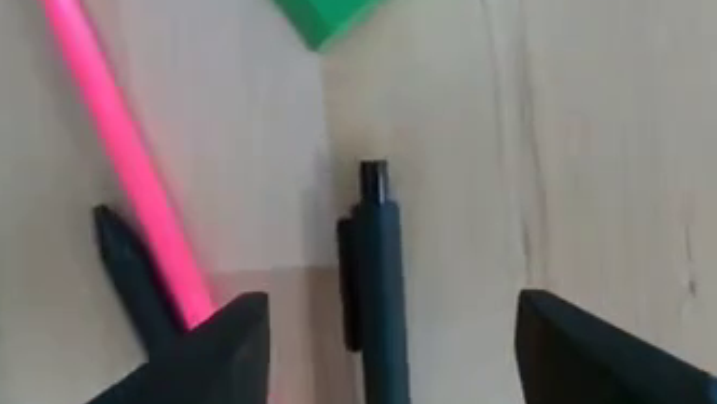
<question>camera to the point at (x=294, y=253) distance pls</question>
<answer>15.6 cm</answer>
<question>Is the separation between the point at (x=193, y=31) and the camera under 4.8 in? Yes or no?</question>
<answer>No</answer>
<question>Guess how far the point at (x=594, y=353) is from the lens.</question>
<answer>8.3 cm</answer>
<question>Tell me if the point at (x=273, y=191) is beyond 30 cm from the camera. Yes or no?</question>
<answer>No</answer>
